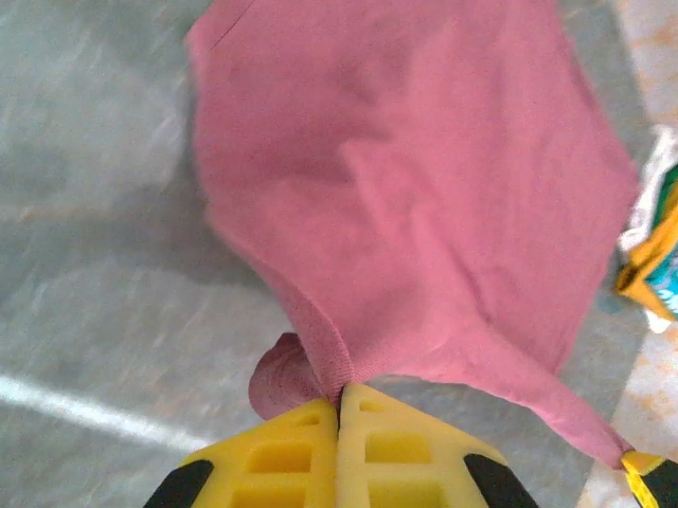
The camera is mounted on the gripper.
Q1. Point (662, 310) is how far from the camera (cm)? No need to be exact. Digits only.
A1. 67

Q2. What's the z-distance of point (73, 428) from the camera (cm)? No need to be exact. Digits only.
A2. 23

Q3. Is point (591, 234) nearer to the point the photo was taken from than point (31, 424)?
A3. No

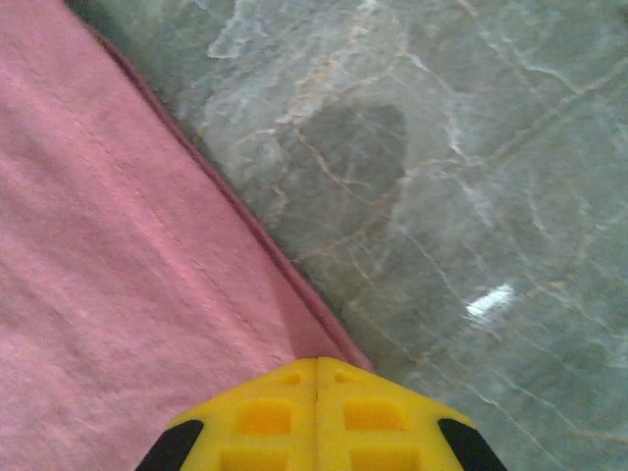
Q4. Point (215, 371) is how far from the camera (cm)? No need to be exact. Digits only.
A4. 10

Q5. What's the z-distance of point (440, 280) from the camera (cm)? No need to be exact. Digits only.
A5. 9

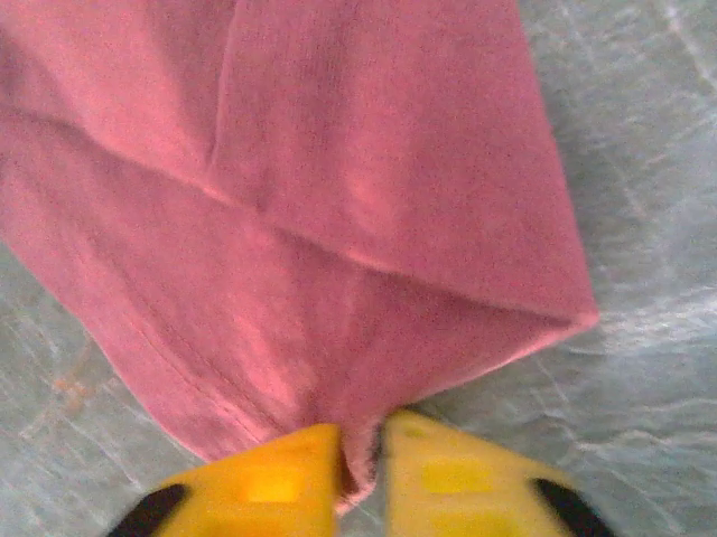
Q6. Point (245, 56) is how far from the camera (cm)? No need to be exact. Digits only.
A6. 8

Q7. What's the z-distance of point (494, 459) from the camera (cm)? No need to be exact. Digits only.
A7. 7

